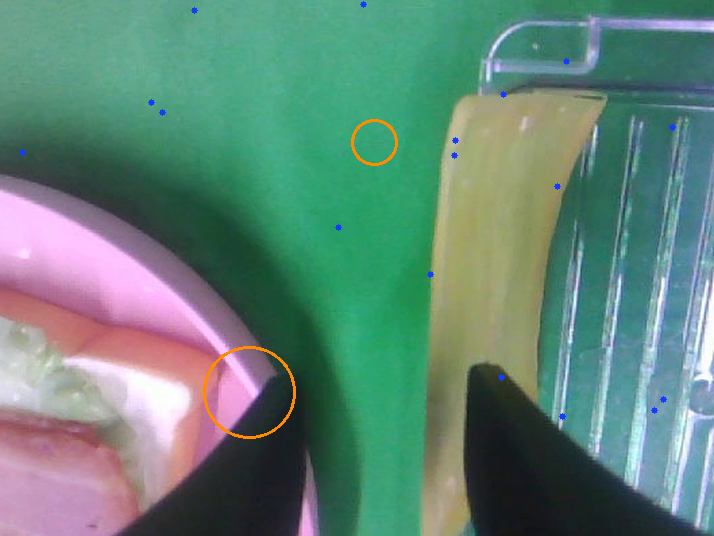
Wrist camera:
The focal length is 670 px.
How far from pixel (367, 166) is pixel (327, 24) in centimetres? The real-world distance between pixel (327, 24) and pixel (367, 166) is approximately 4.1 cm.
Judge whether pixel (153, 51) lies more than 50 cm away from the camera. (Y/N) N
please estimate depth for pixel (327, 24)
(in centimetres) The camera is separated from pixel (327, 24) by 18.8 cm.
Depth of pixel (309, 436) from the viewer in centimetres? The depth of pixel (309, 436) is 22.6 cm.
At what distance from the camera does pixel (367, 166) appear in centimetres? The camera depth at pixel (367, 166) is 19.8 cm.
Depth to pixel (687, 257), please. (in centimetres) The depth of pixel (687, 257) is 18.7 cm.
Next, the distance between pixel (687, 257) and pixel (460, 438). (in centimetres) distance from pixel (687, 257) to pixel (460, 438) is roughly 9.7 cm
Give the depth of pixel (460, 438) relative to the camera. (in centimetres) Measured from the camera, pixel (460, 438) is 13.4 cm away.
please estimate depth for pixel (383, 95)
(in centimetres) Pixel (383, 95) lies at roughly 19.1 cm from the camera.
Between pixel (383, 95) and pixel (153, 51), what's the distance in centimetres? In the real scene, pixel (383, 95) and pixel (153, 51) are separated by 7.0 cm, point to point.
